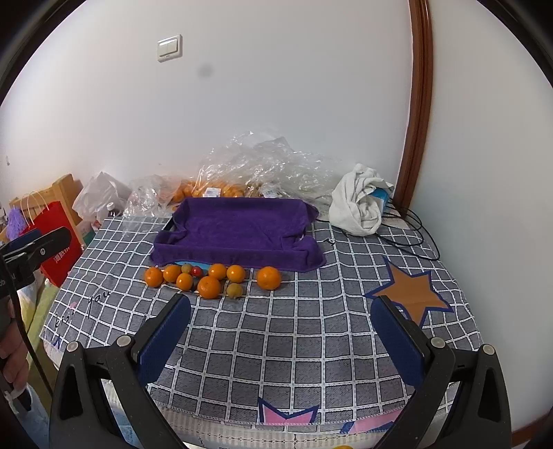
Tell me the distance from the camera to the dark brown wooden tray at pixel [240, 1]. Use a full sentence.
No dark brown wooden tray in view, so I can't say.
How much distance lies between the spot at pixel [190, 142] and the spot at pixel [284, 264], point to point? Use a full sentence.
A string stretched from the spot at pixel [190, 142] to the spot at pixel [284, 264] would measure 20.5 in.
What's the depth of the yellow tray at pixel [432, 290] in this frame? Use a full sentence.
I can't find the yellow tray in this picture.
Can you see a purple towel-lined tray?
Yes
